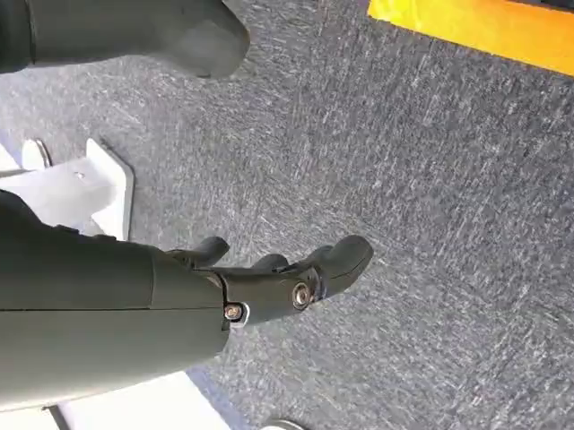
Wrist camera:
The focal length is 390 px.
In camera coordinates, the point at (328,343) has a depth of 32.4 inches.
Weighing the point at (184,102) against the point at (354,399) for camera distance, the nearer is the point at (354,399).
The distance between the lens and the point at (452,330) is 25.1 inches.
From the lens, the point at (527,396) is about 23.0 inches away.
